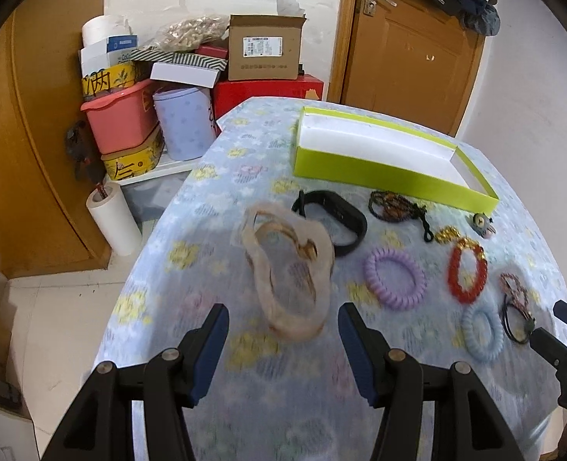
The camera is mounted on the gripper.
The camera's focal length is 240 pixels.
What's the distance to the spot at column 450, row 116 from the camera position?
Around 41.0 in.
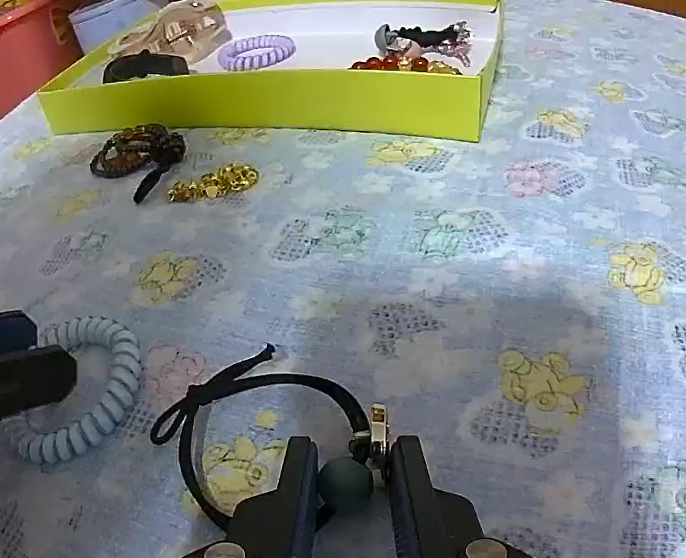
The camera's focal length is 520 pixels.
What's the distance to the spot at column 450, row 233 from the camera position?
Around 7.2 in.
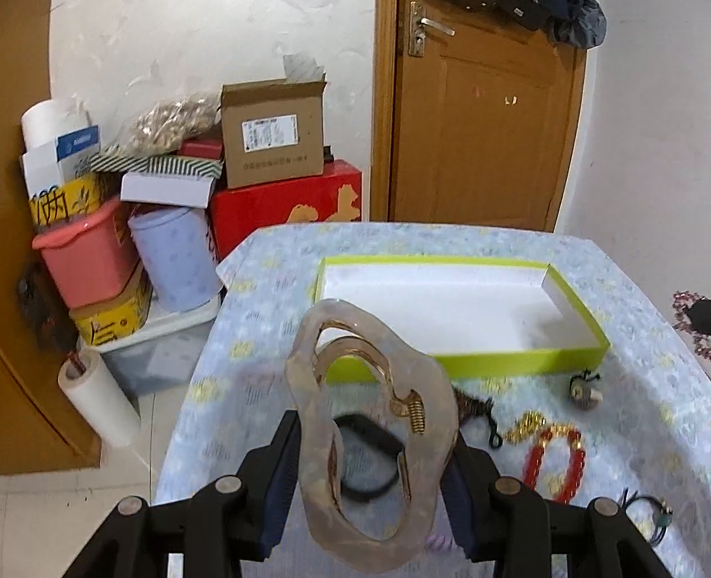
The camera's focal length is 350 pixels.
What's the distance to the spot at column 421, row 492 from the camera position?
Around 3.3 in.
